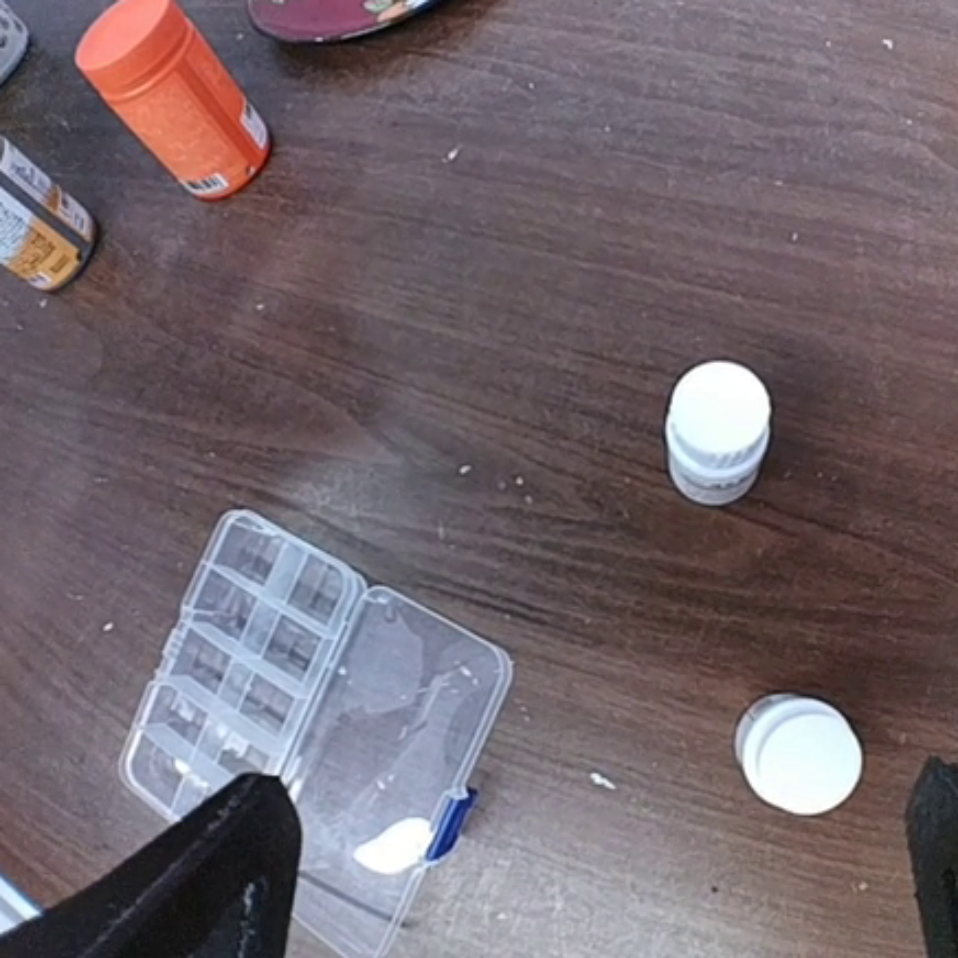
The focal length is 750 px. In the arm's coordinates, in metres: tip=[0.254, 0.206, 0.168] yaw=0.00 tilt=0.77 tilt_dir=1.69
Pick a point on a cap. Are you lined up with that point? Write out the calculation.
Cap: at (796, 748)
Going straight down, the gripper lands at: (656, 744)
Error right in the image ≈ 0.040 m
Error up in the image ≈ 0.001 m
Image right, in the arm's axes = (cos(yaw), sin(yaw)) = (cos(0.00), sin(0.00)) = (1.000, 0.000)
Image up, in the arm's axes = (-sin(yaw), cos(yaw)) = (0.000, 1.000)
Move = error right × image right + error up × image up = 0.040 × (1.000, 0.000) + 0.001 × (0.000, 1.000) = (0.040, 0.001) m
Target = tip + move = (0.254, 0.206) + (0.040, 0.001) = (0.294, 0.207) m
Length of the move = √(0.040² + 0.001²) = 0.040 m
Lined up (within 0.02 m)? 0.040 ≥ 0.02, so no
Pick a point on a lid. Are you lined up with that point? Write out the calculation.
Lid: at (299, 673)
Going straight down, the gripper lands at: (656, 744)
Error right in the image ≈ -0.131 m
Error up in the image ≈ 0.022 m
Image right, in the arm's axes = (cos(yaw), sin(yaw)) = (cos(0.00), sin(0.00)) = (1.000, 0.000)
Image up, in the arm's axes = (-sin(yaw), cos(yaw)) = (0.000, 1.000)
Move = error right × image right + error up × image up = -0.131 × (1.000, 0.000) + 0.022 × (0.000, 1.000) = (-0.131, 0.022) m
Target = tip + move = (0.254, 0.206) + (-0.131, 0.022) = (0.123, 0.228) m
Length of the move = √((-0.131)² + 0.022²) = 0.133 m
Lined up (within 0.02 m)? 0.133 ≥ 0.02, so no
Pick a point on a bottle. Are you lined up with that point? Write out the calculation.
Bottle: at (143, 51)
Going straight down, the gripper lands at: (656, 744)
Error right in the image ≈ -0.193 m
Error up in the image ≈ 0.253 m
Image right, in the arm's axes = (cos(yaw), sin(yaw)) = (cos(0.00), sin(0.00)) = (1.000, 0.000)
Image up, in the arm's axes = (-sin(yaw), cos(yaw)) = (0.000, 1.000)
Move = error right × image right + error up × image up = -0.193 × (1.000, 0.000) + 0.253 × (0.000, 1.000) = (-0.193, 0.253) m
Target = tip + move = (0.254, 0.206) + (-0.193, 0.253) = (0.061, 0.459) m
Length of the move = √((-0.193)² + 0.253²) = 0.318 m
Lined up (within 0.02 m)? 0.318 ≥ 0.02, so no
